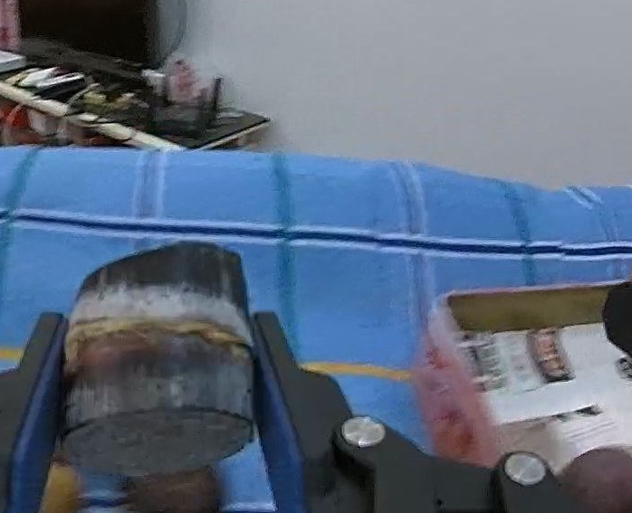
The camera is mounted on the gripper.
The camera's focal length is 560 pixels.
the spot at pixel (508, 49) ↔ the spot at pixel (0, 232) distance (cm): 121.4
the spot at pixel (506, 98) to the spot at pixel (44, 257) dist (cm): 120.8
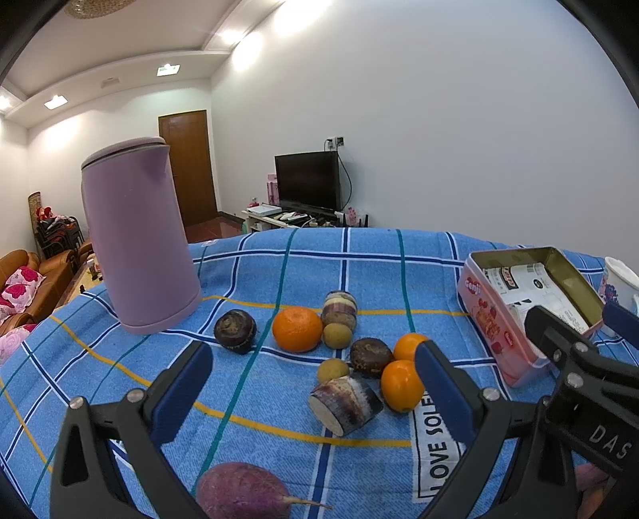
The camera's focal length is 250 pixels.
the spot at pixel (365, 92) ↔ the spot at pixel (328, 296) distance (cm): 165.6
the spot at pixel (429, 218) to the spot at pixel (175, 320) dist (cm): 142.0
